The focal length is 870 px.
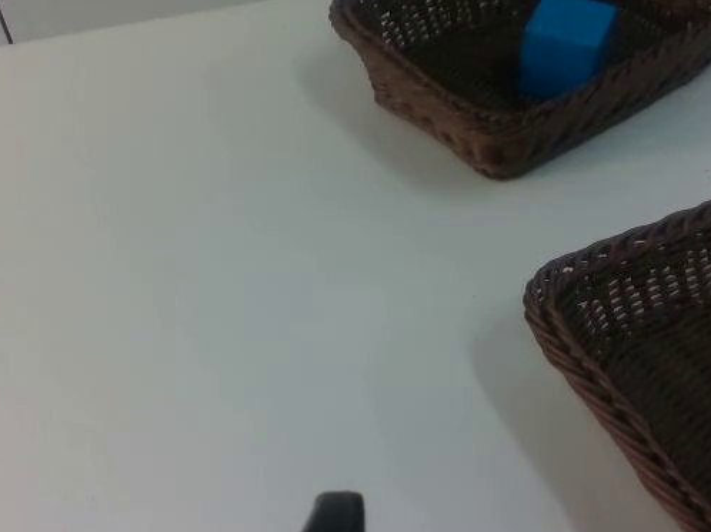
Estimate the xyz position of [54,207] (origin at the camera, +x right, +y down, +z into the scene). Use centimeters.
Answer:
(-19.9, -3.8, 58.7)

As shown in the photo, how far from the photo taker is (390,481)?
1.434 ft

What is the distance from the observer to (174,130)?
0.641 m

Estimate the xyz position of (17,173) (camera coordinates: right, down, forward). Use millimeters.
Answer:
(-232, -63, 613)

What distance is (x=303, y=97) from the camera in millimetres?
662

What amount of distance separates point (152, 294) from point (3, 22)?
12.26 inches

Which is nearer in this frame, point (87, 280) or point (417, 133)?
point (87, 280)

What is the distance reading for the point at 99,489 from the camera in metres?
0.440

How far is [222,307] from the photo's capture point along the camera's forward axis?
521 mm

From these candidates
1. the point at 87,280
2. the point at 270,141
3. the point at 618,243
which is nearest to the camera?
the point at 618,243

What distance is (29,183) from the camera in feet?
1.986

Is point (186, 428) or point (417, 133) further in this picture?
point (417, 133)

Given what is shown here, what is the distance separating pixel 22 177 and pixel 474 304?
323mm

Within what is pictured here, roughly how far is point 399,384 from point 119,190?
247 mm

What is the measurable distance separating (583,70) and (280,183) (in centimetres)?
21.4

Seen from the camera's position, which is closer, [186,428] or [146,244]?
[186,428]

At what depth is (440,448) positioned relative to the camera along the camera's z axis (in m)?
0.449

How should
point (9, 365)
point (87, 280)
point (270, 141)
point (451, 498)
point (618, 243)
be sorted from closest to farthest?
point (451, 498) → point (618, 243) → point (9, 365) → point (87, 280) → point (270, 141)

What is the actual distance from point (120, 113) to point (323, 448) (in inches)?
13.00

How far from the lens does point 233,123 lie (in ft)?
2.112

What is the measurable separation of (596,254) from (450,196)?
0.478 ft

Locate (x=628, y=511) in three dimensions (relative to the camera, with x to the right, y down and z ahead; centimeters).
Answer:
(13.3, 11.9, 42.1)

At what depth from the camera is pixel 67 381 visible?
48.8 cm
